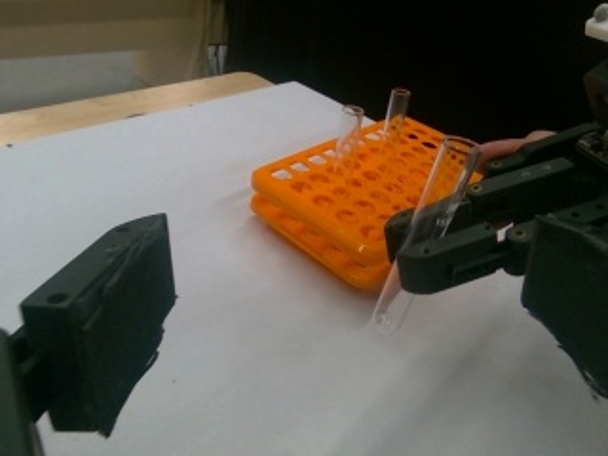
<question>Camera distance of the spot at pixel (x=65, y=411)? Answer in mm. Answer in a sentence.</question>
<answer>The range from the camera to the spot at pixel (x=65, y=411) is 67mm.</answer>
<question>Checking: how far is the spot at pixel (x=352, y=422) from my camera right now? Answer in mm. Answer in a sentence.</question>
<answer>In this image, the depth of the spot at pixel (x=352, y=422) is roughly 230mm.</answer>
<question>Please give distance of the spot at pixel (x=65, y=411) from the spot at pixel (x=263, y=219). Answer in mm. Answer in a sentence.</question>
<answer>The distance from the spot at pixel (x=65, y=411) to the spot at pixel (x=263, y=219) is 273mm.</answer>
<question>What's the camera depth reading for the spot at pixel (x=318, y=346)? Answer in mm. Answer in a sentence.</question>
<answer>The spot at pixel (x=318, y=346) lies at roughly 266mm from the camera.</answer>
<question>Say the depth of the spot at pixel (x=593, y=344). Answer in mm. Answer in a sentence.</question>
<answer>Along the camera's viewing axis, the spot at pixel (x=593, y=344) is 75mm out.</answer>
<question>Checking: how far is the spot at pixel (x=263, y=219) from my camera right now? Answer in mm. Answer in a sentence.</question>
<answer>Looking through the camera, the spot at pixel (x=263, y=219) is about 337mm away.</answer>
